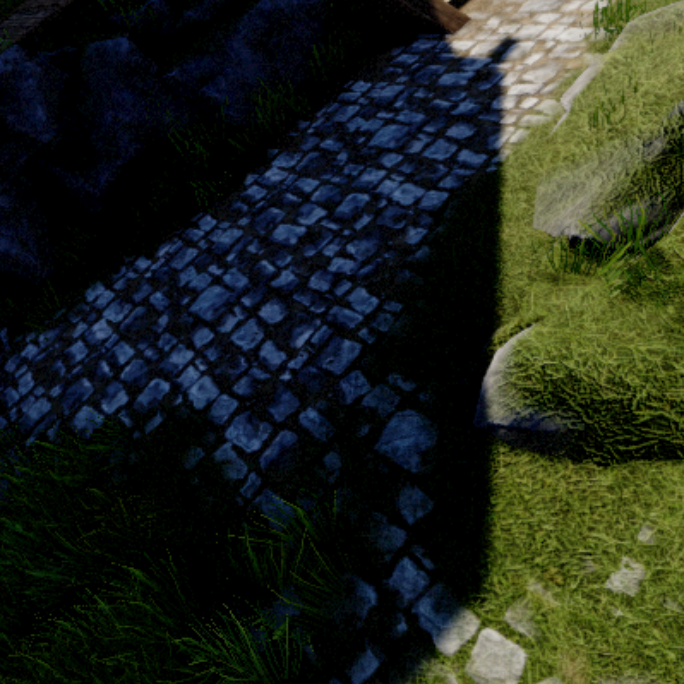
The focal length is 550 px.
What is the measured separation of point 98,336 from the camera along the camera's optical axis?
19.4 feet

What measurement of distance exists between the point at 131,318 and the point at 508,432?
13.9ft

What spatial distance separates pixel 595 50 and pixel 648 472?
188 inches

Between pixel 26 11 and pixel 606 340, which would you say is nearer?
pixel 606 340

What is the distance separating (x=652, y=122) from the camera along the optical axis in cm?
431

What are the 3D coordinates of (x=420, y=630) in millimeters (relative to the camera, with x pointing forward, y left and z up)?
(2952, -420, -1569)

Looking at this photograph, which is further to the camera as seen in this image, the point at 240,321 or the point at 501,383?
the point at 240,321

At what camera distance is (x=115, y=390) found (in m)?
5.25

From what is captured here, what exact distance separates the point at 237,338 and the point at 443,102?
3.63 metres

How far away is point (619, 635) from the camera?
2.62 metres

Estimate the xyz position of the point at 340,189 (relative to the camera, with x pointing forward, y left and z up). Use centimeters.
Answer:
(602, 4, 164)

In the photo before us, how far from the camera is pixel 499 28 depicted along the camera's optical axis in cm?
707

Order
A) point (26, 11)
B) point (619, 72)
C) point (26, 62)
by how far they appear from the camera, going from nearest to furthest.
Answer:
point (619, 72) < point (26, 62) < point (26, 11)

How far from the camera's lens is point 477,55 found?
6.79 metres

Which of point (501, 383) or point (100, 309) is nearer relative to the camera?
point (501, 383)

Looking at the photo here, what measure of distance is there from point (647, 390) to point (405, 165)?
3.54 metres

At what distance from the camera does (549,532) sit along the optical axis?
304cm

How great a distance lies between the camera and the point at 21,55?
6.51 metres

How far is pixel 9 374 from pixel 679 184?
264 inches

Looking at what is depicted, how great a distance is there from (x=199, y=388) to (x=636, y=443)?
11.1 ft

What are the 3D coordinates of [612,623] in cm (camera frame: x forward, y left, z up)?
(266, -128, -135)

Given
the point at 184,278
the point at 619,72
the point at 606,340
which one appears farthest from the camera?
the point at 184,278

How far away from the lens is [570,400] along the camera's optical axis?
3.31 metres
